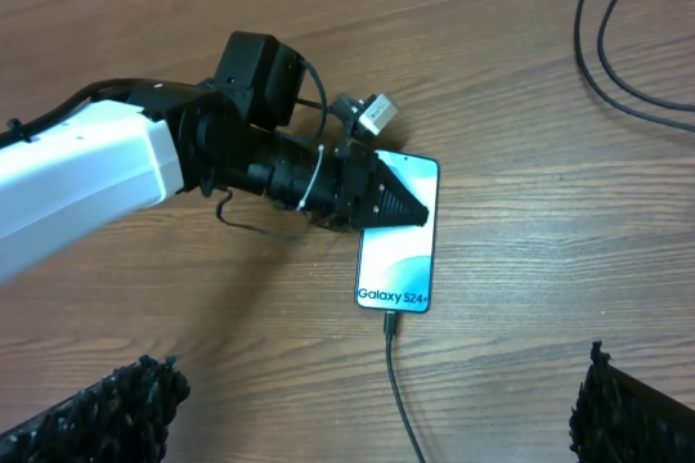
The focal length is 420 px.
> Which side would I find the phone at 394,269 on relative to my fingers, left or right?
right
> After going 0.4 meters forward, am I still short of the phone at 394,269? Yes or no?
no
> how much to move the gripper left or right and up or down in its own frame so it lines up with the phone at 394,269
0.011 meters to the right; 0.139 meters down
